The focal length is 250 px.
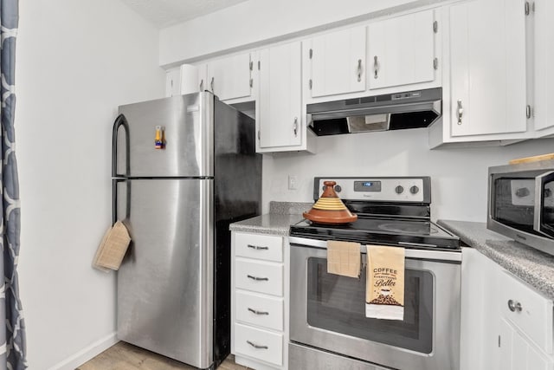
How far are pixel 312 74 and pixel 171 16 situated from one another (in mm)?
1356

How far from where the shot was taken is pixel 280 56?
5.96ft

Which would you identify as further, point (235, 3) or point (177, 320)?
point (235, 3)

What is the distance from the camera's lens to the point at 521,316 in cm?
80

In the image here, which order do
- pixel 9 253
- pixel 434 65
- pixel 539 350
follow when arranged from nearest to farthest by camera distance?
pixel 539 350
pixel 9 253
pixel 434 65

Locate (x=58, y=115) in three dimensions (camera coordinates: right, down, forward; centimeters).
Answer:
(-129, -41, 149)

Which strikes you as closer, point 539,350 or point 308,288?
point 539,350

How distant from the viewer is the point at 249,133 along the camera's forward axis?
6.40ft

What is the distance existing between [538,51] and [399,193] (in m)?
0.98

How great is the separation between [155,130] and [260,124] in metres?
0.71

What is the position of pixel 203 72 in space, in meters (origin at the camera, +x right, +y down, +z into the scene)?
(-0.61, -0.93, 2.09)

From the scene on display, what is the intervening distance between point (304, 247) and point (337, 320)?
420 mm

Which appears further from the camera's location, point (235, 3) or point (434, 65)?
point (235, 3)

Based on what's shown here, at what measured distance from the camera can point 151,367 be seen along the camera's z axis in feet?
5.20

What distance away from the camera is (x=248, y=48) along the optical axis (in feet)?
6.58

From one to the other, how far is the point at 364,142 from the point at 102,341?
7.64ft

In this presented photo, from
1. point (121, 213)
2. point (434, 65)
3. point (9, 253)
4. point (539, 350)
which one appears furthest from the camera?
point (121, 213)

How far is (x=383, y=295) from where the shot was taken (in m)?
1.21

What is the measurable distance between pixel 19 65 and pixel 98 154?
591mm

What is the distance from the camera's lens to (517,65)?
1.32 meters

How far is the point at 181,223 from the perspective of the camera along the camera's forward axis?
1520mm

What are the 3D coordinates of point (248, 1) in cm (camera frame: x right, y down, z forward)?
(-22, -142, 196)

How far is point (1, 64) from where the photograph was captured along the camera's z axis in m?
1.06
